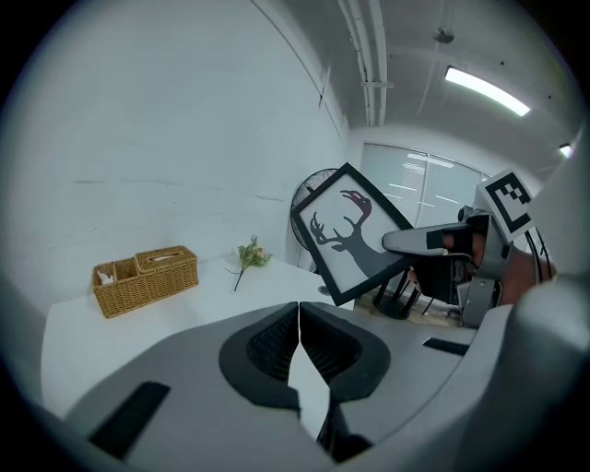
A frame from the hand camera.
The camera sees the surface at (x=395, y=167) at a depth of 1851 millimeters.
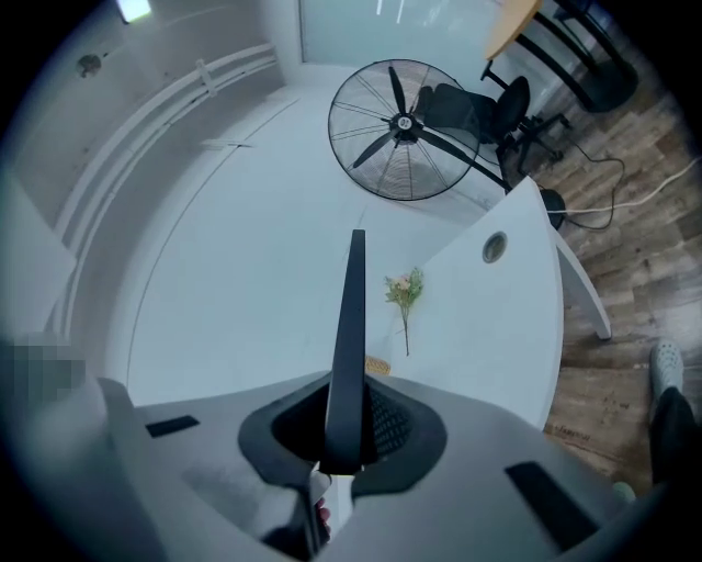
The camera sees the surface at (x=335, y=189) at a depth of 818 millimeters.
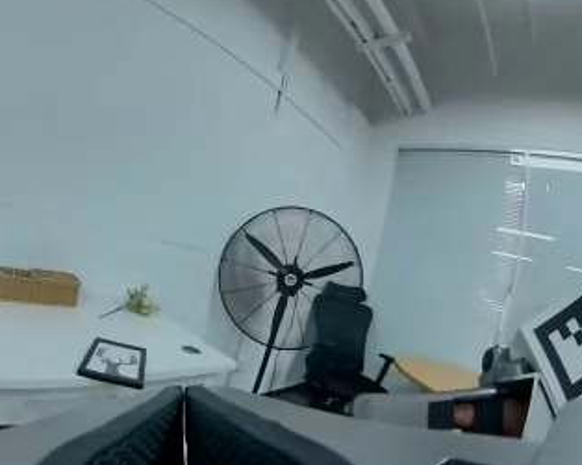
The camera sees the surface at (x=158, y=302) at a depth of 1193 millimeters.
